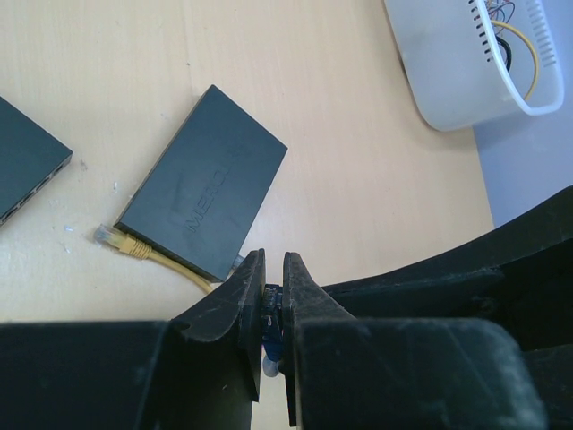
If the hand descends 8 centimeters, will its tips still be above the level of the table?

yes

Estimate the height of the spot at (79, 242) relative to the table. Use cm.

0.0 centimeters

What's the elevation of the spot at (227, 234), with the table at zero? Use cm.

2.5 centimeters

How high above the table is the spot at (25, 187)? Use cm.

2.6 centimeters

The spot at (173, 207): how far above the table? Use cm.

2.5 centimeters

